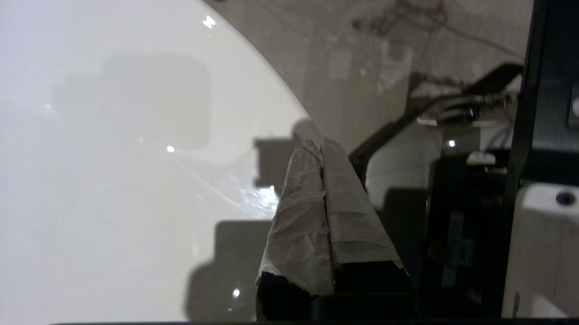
Estimate how far from the lens point 558,123 is. Give it in centimeters. Leave out the unit.
=> 22.5
Estimate how far from the lens point 548,218 is. Give it in centimeters. Leave out the unit.
=> 20.5
Estimate how far from the lens point 555,186 is. Give it in centimeters. Leave out the unit.
=> 21.5
